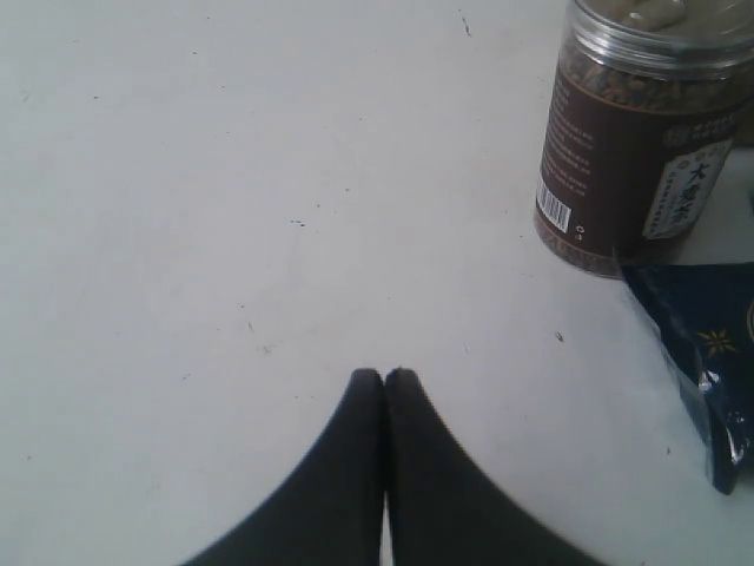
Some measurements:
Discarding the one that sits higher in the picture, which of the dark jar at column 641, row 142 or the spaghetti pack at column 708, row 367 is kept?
The spaghetti pack.
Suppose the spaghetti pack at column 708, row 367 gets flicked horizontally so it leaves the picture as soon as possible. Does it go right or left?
Right.
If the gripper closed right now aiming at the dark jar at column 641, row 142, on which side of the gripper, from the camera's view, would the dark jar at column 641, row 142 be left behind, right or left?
Right.
